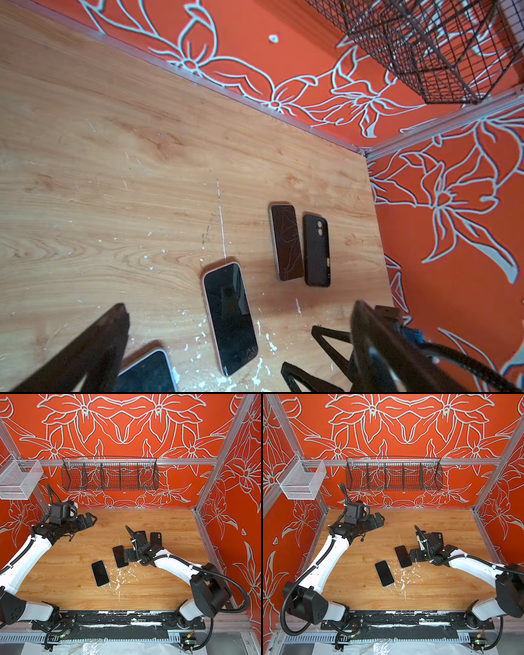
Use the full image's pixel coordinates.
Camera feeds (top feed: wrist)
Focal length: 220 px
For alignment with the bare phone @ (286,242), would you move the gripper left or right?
right
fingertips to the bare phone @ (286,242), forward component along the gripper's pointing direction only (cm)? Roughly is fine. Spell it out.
thirty-one centimetres
